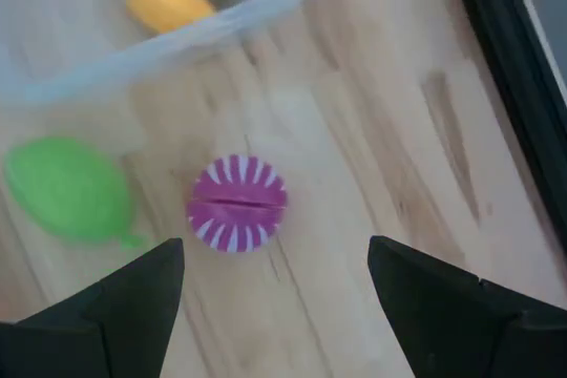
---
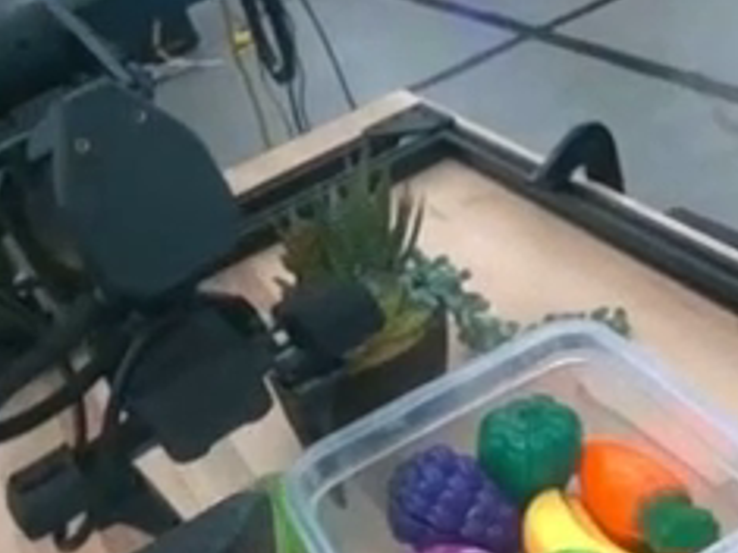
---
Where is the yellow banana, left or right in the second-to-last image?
Left

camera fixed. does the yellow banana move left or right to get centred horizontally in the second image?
Left

